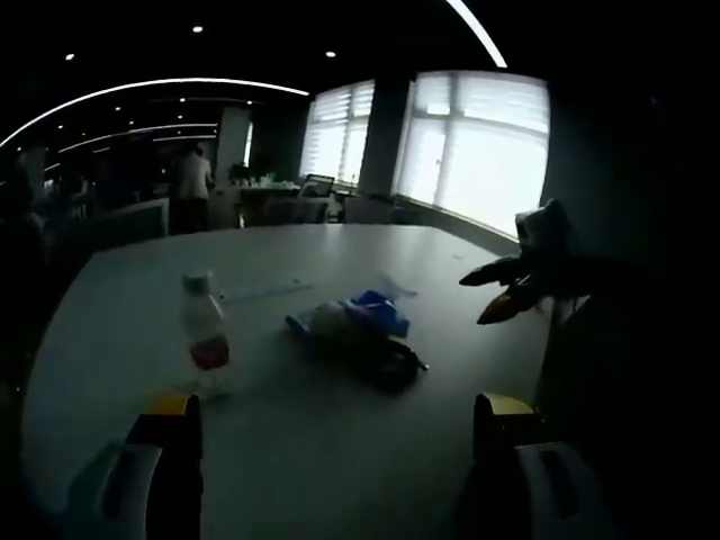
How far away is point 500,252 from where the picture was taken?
1.898 meters

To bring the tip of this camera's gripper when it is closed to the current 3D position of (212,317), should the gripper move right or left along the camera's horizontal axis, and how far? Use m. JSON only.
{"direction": "left", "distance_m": 0.144}

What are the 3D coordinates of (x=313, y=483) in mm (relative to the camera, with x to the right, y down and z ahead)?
(-40, 219, 195)

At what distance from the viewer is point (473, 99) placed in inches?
66.29

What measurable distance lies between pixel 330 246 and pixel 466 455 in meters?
0.735

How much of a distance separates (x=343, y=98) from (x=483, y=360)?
436.5 cm

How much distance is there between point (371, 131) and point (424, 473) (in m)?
3.554

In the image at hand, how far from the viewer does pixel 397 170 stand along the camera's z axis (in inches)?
107.06

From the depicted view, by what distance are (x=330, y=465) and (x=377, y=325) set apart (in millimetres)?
225

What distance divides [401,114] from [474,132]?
1024 mm

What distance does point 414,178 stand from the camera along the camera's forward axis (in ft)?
8.572

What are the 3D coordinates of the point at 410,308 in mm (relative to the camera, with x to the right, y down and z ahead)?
(138, 55, 533)

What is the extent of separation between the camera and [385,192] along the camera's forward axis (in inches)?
115.25

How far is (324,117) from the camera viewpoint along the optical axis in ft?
12.016

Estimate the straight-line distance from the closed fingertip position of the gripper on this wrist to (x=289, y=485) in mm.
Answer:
192

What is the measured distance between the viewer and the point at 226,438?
22.2 centimetres

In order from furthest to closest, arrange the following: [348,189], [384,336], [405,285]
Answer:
[348,189] > [405,285] > [384,336]

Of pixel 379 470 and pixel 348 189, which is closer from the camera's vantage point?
pixel 379 470

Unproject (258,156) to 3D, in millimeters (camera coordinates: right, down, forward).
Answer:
(-2029, -2837, 4489)

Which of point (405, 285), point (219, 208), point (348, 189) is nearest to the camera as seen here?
point (405, 285)

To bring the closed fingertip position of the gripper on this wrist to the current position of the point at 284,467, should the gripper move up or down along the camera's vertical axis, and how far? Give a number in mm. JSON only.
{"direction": "down", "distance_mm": 158}

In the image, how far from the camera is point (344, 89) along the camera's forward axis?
3110 mm

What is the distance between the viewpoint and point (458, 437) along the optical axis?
10.10 inches

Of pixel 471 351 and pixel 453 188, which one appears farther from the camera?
pixel 453 188

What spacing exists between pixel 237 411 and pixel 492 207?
2.446 m

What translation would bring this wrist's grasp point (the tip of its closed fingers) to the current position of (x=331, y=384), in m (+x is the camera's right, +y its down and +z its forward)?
(-0.025, 0.096, 0.207)

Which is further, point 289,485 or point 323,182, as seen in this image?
point 323,182
